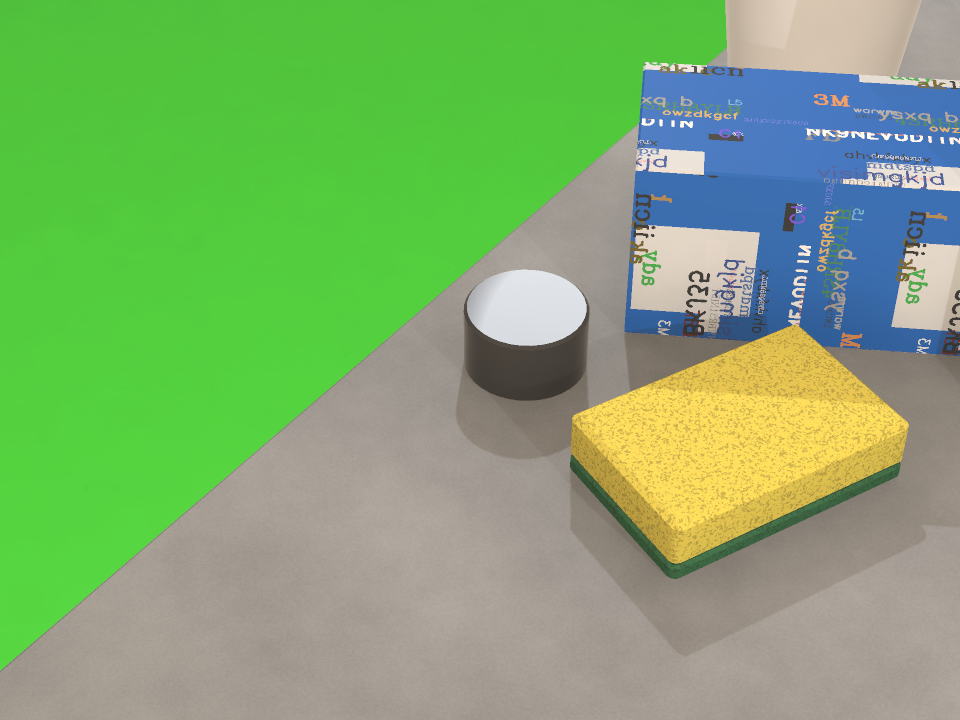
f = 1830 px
(1) Estimate the camera's range to the cylinder located at 526,335. Tell me briefly.
Solution: Around 0.616 m.
(2) Find the depth of the sponge located at 735,449. Answer in a sentence.
Solution: It's about 0.576 m away.
(3) How far is the spot at 752,267 from where the picture was taken? Tell me briefly.
Solution: 0.630 m from the camera.
